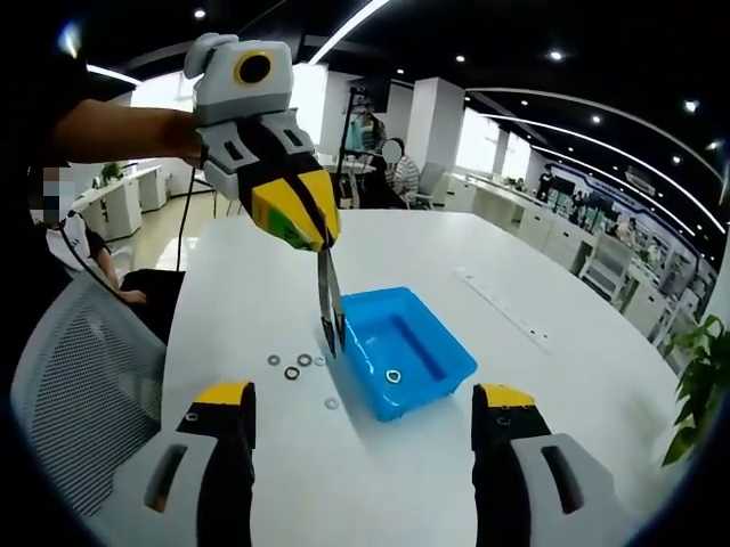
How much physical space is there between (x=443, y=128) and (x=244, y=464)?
15.503 ft

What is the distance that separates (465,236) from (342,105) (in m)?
4.211

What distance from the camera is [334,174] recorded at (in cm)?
209.1

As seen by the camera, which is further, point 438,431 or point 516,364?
point 516,364

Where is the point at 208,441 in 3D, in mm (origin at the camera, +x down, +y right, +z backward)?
(76, -73, -74)

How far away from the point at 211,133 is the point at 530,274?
794 millimetres

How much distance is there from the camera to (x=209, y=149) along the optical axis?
0.114 meters

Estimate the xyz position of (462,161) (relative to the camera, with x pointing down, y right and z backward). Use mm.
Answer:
(-2581, 2104, -4535)

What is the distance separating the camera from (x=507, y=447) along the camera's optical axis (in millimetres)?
74

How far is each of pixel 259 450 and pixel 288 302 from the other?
0.777 ft

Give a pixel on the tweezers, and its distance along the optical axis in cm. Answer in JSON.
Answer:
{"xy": [330, 303], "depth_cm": 15.3}

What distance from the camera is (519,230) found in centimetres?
227.4

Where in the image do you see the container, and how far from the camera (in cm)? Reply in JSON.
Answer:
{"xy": [440, 362], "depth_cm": 29.0}

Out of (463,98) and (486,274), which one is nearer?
(486,274)

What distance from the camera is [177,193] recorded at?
316.8 centimetres

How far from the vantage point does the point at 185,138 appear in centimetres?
13.9

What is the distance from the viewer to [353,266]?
0.498 metres

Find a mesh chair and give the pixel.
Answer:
(81, 376)

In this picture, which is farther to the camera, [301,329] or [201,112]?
[301,329]

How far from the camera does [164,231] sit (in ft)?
6.915
